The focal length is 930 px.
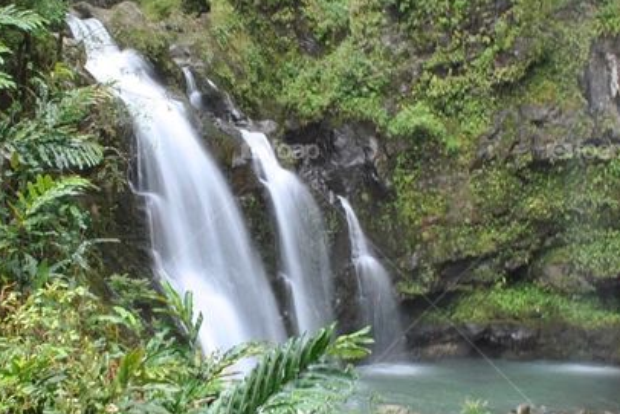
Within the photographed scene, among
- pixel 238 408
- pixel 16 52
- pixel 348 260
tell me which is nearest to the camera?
pixel 238 408

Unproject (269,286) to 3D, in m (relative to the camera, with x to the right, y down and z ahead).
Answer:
(-0.56, 1.08, 12.70)

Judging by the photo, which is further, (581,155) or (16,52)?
(581,155)

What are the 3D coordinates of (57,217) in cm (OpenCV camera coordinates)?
(-176, 7, 637)

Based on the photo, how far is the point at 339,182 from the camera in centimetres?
1517

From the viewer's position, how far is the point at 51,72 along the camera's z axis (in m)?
8.03

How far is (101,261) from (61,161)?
1.98 meters

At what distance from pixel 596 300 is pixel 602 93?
10.6 ft

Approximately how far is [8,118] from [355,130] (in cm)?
922

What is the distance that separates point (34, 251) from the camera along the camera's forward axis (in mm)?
5921

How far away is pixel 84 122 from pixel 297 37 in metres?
7.55

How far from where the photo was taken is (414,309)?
14922 mm

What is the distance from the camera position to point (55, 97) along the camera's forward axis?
7.46 m

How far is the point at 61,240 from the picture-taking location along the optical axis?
6.23 metres

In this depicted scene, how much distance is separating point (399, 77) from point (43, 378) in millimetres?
12844

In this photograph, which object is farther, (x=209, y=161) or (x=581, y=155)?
(x=581, y=155)

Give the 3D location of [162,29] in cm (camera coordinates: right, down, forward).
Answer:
(-245, -293, 1523)

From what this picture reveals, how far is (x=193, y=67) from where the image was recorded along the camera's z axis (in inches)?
573

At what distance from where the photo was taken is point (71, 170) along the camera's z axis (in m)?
8.19

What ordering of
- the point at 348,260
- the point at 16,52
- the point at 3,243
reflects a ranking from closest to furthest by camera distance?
the point at 3,243 < the point at 16,52 < the point at 348,260

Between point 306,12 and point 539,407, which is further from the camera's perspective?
point 306,12

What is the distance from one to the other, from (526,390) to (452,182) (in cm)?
387

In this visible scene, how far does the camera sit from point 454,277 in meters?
15.1
